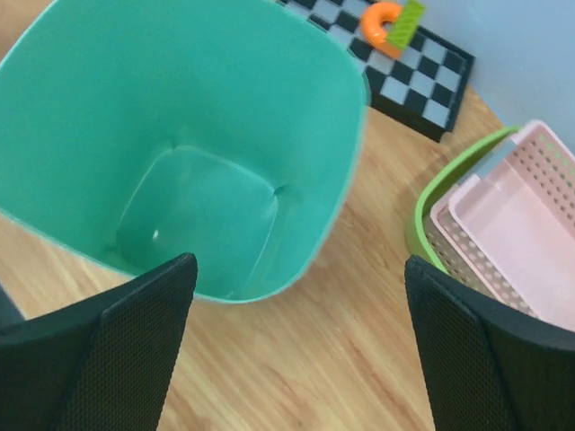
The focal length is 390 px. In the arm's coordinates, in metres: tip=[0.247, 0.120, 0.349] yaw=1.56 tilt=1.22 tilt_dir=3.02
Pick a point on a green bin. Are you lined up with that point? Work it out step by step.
Green bin: at (160, 136)
Going straight down, the gripper lands at: (230, 319)
Gap right in the picture ≈ -0.101 m
Gap up in the picture ≈ 0.209 m
Picture right, in the arm's axes = (cos(yaw), sin(yaw)) = (cos(1.56), sin(1.56)) = (0.011, 1.000)
Picture up, in the arm's axes = (-sin(yaw), cos(yaw)) = (-1.000, 0.011)
Move = gap right × picture right + gap up × picture up = -0.101 × (0.011, 1.000) + 0.209 × (-1.000, 0.011) = (-0.210, -0.099) m
Target = tip + move = (0.247, 0.120) + (-0.210, -0.099) = (0.037, 0.021) m
Distance to move = √((-0.210)² + (-0.099)²) = 0.232 m
Lined up (within 0.02 m)? 0.232 ≥ 0.02, so no
